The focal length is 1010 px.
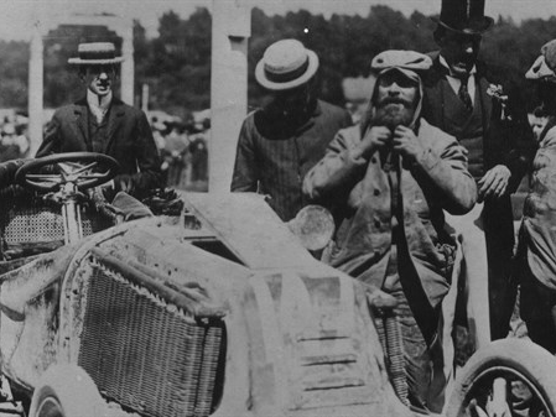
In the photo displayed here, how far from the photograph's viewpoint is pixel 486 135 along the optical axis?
5.99m

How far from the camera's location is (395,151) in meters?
5.00

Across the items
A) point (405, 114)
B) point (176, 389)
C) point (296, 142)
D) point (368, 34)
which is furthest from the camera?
point (368, 34)

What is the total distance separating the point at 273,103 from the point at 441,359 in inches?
68.2

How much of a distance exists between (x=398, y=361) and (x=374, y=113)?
55.8 inches

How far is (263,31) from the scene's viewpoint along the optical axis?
21.7 m

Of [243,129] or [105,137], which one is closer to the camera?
[243,129]

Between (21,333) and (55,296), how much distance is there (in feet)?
1.55

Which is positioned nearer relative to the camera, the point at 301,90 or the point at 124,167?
the point at 301,90

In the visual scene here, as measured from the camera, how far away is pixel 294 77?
5.65 meters

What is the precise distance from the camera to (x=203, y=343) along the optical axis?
3.81 m

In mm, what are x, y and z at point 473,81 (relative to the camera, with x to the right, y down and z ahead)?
(1165, -760, 6016)

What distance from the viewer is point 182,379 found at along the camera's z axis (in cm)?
387

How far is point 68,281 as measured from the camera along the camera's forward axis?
4.79 m

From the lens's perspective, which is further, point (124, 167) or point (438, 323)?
point (124, 167)

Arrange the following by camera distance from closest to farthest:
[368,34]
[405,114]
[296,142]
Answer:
1. [405,114]
2. [296,142]
3. [368,34]

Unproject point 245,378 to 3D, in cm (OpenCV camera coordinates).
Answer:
(-12, 64, 377)

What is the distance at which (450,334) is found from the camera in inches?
234

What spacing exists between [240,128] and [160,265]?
245 centimetres

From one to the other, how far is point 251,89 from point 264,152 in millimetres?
21398

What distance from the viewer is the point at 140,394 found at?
418cm

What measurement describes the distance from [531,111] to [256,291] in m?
3.27

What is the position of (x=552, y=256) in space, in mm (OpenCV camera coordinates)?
(1446, 254, 5322)
